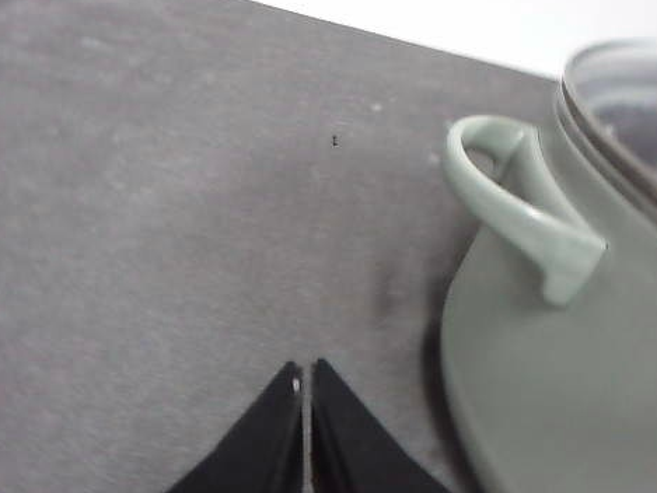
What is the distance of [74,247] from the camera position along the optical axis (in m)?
0.317

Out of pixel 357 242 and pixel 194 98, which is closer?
pixel 357 242

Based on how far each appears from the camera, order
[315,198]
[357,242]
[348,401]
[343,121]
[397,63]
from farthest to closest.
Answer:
[397,63]
[343,121]
[315,198]
[357,242]
[348,401]

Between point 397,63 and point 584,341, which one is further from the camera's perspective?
point 397,63

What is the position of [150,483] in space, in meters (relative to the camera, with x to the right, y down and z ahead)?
(-0.063, 0.084, 0.228)

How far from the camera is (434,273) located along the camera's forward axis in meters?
0.369

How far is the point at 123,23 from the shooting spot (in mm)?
578

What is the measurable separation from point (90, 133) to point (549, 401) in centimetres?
32.4

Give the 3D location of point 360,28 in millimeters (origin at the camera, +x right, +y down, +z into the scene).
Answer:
(36, -246, 713)

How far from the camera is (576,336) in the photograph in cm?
19.0

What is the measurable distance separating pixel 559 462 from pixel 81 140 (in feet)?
1.074

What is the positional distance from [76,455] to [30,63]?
1.122ft

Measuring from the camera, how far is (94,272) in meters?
0.305

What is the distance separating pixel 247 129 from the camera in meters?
0.460

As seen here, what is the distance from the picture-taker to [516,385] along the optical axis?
0.708 feet

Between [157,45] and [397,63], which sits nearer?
[157,45]

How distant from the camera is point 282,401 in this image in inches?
4.29

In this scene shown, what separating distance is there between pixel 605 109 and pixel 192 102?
0.999ft

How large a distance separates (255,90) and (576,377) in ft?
1.285

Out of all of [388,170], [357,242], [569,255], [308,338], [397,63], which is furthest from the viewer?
[397,63]

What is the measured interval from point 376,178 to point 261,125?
0.097m

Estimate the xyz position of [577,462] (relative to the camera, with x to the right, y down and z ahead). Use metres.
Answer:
(0.074, 0.064, 0.194)

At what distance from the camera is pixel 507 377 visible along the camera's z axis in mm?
220
